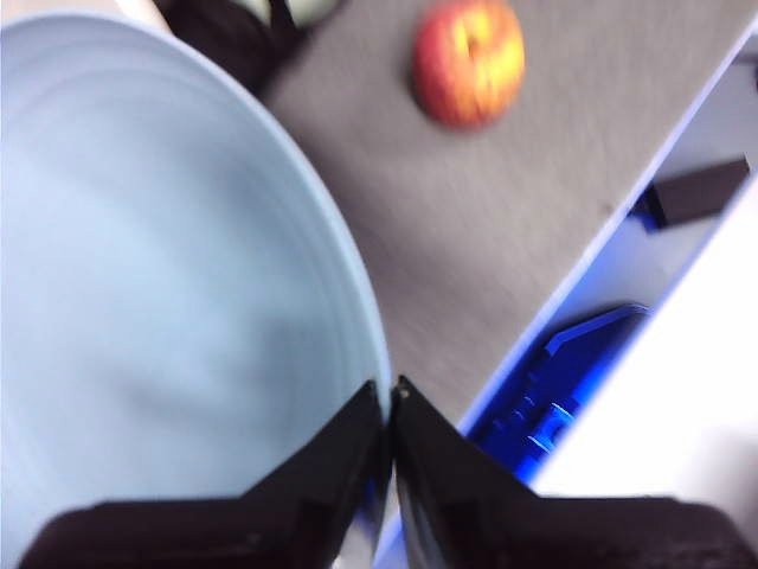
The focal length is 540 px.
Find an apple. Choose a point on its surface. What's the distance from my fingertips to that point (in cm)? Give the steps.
Where the fingertips would meet: pixel (387, 393), depth ≈ 13.3 cm
Apple: pixel (469, 42), depth ≈ 31.0 cm
Ahead = object depth - fingertip depth = 31.0 - 13.3 = 17.7 cm
Right of the fingertips ≈ 4.7 cm
Down from the fingertips ≈ -16.6 cm
Distance = √(ahead² + right² + down²) = √(17.7² + 4.7² + (-16.6)²) = 24.7 cm
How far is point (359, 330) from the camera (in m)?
0.15
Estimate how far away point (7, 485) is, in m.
0.18
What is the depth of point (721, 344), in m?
0.33
